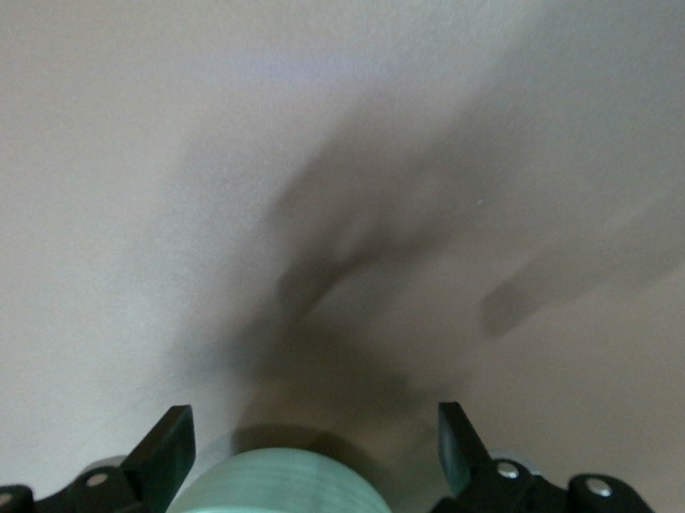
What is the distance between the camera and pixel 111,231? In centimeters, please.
about 18.2 cm
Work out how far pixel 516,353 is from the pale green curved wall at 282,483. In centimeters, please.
about 11.7 cm
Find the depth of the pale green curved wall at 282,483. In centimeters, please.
about 18.0 cm
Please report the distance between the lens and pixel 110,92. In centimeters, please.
about 15.5 cm
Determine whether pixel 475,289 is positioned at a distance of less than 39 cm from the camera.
yep
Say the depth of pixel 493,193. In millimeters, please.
about 152 mm
